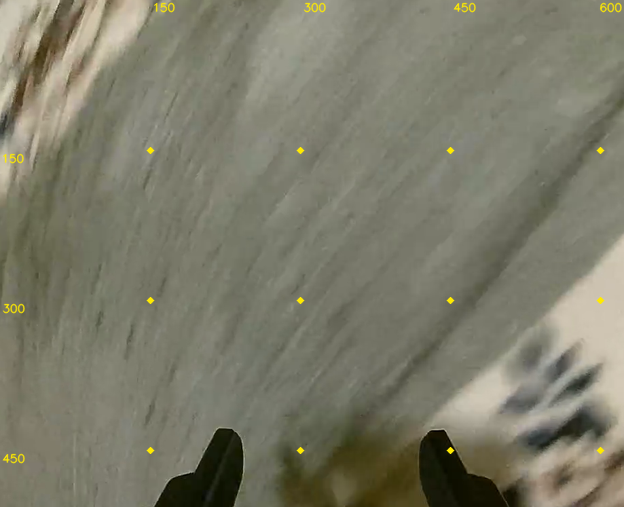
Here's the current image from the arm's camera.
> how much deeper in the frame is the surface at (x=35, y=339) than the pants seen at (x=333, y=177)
1.3 inches
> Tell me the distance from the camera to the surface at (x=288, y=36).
7.0 inches
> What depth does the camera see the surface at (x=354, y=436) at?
6.3 inches
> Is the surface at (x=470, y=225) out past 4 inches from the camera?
yes
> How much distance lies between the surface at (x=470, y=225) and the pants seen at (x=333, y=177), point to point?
2.2 inches
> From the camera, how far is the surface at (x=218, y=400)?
6.5 inches
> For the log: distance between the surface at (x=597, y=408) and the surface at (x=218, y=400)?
6.5 inches
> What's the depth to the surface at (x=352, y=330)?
6.2 inches
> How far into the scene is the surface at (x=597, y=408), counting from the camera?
5.5 inches
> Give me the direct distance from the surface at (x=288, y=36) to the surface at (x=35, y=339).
8.1 inches
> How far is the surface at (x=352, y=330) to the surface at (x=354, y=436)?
1.8 inches
